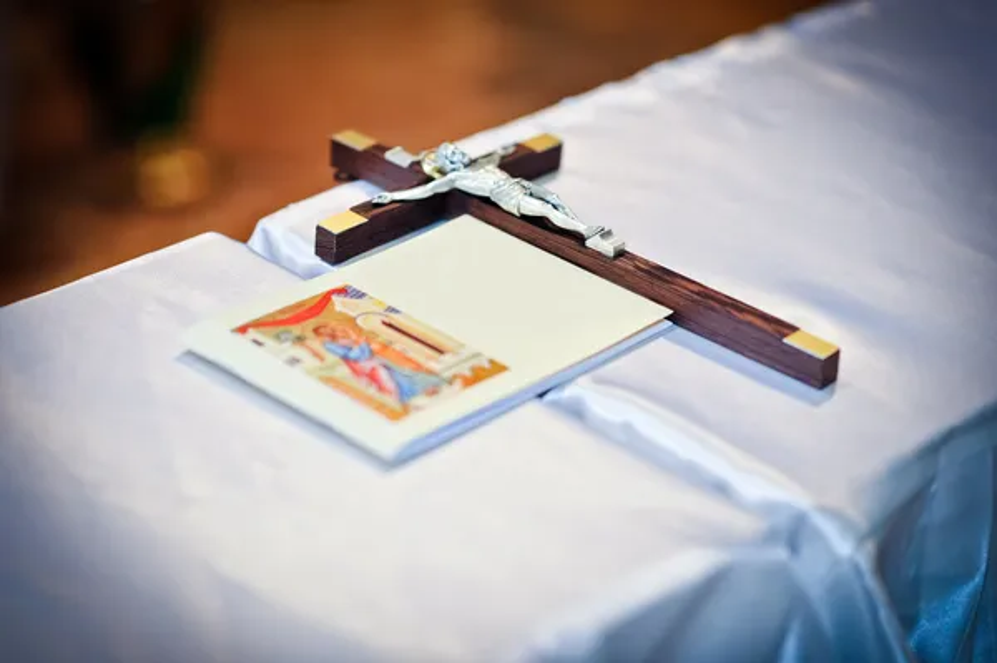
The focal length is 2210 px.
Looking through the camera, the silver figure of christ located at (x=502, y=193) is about 110.8 cm away.
